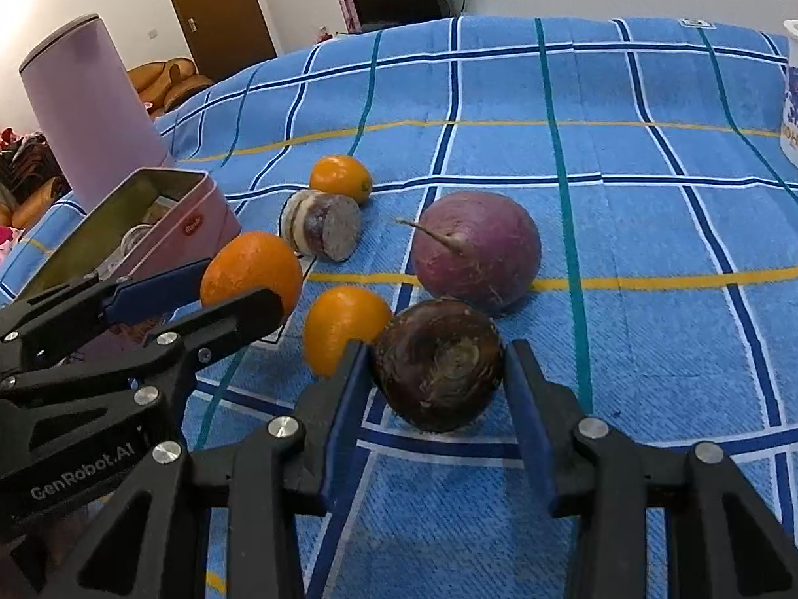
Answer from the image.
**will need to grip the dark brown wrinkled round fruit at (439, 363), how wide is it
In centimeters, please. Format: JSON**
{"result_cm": 3.7}

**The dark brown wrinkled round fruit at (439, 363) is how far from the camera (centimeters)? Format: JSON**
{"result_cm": 11.0}

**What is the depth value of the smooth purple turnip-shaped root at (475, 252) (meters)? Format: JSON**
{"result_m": 0.141}

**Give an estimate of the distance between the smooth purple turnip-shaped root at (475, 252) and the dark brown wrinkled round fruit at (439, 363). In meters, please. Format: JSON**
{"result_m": 0.046}

